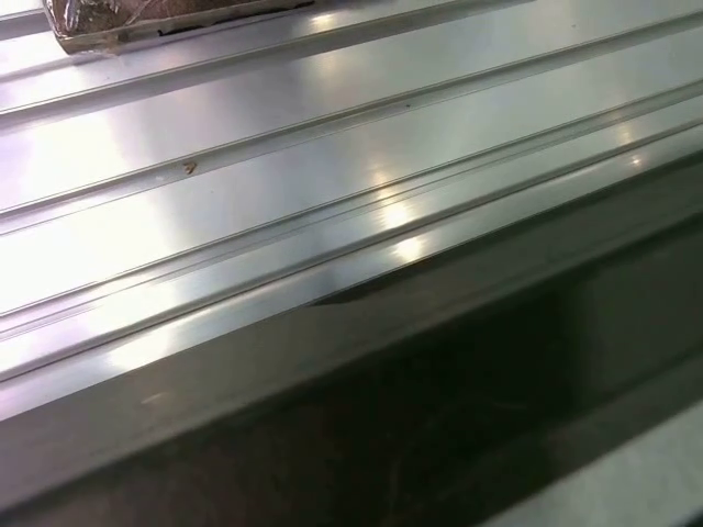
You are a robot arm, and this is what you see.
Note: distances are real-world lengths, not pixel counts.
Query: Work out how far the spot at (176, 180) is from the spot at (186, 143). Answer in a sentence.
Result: The straight-line distance between the spot at (176, 180) and the spot at (186, 143) is 1.8cm.
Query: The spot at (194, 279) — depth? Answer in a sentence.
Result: Seen from the camera, the spot at (194, 279) lies at a depth of 20.0cm.
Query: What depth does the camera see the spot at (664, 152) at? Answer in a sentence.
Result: In camera coordinates, the spot at (664, 152) has a depth of 26.1cm.
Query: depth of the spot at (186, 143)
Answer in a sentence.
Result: The camera is separated from the spot at (186, 143) by 19.8cm.
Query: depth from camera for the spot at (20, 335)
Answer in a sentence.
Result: From where the picture was taken, the spot at (20, 335) is about 18.5cm away.
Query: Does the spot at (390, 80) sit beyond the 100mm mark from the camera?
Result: yep
